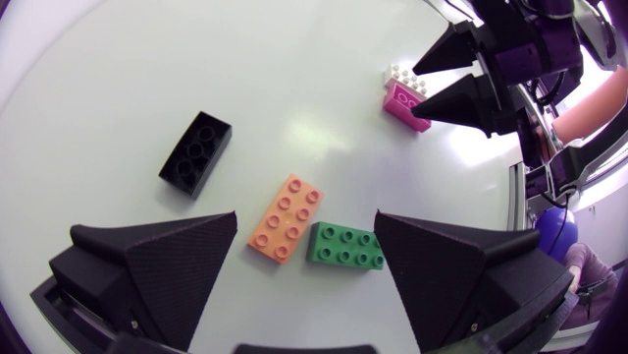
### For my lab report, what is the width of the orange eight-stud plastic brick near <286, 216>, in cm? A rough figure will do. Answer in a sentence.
The real width of the orange eight-stud plastic brick near <286, 216> is roughly 3 centimetres.

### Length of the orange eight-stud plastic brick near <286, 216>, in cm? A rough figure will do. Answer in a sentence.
Measured end to end, the orange eight-stud plastic brick near <286, 216> is approximately 6 centimetres.

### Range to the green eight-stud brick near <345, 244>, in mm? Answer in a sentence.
The range from the camera to the green eight-stud brick near <345, 244> is 162 millimetres.

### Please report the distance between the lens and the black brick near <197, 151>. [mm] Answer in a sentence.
The black brick near <197, 151> is at a depth of 161 millimetres.

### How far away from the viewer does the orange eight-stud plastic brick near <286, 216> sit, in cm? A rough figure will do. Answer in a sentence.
In this image, the depth of the orange eight-stud plastic brick near <286, 216> is roughly 16 centimetres.

